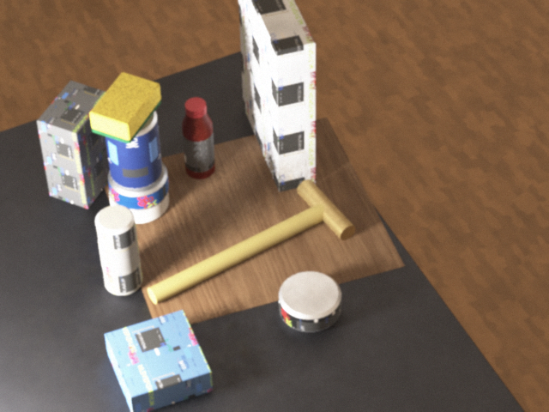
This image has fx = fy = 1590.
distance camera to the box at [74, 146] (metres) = 2.22
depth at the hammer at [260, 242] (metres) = 2.23
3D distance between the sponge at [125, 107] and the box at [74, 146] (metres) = 0.12
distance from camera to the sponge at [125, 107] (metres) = 2.14
